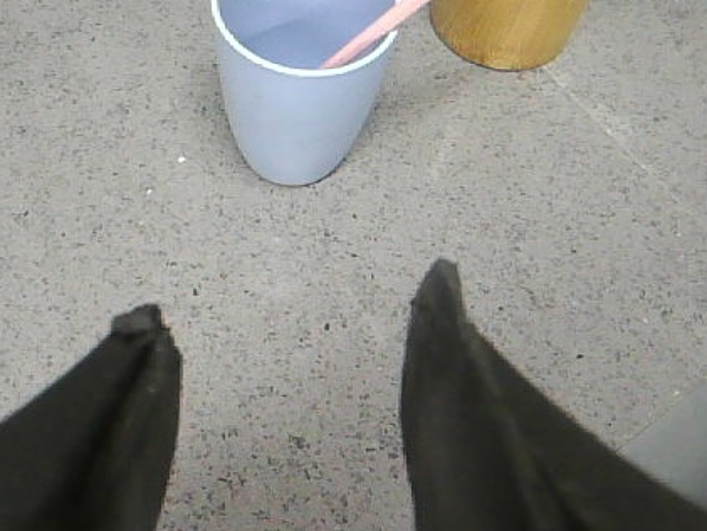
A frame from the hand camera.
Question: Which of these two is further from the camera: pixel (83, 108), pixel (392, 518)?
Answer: Pixel (83, 108)

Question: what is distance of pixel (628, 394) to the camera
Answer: 38.5 cm

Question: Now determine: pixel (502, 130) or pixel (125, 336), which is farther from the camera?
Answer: Pixel (502, 130)

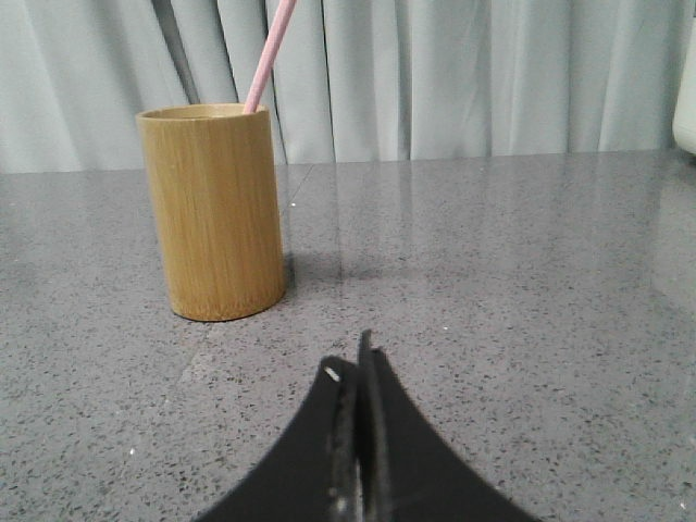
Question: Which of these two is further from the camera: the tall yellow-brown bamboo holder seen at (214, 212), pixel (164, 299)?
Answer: Pixel (164, 299)

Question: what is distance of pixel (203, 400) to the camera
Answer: 27.6 cm

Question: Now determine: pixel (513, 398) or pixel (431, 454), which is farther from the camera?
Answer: Pixel (513, 398)

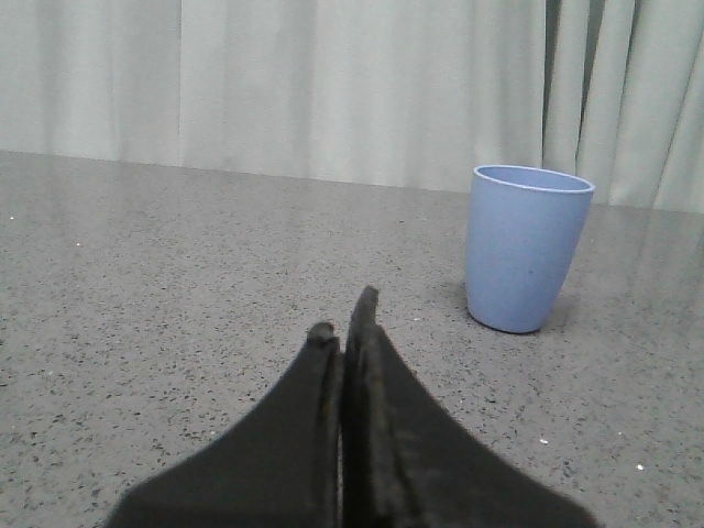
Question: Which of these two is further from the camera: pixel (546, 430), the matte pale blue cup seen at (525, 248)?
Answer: The matte pale blue cup seen at (525, 248)

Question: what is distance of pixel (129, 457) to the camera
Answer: 23.2 cm

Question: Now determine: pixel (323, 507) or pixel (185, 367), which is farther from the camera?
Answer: Pixel (185, 367)

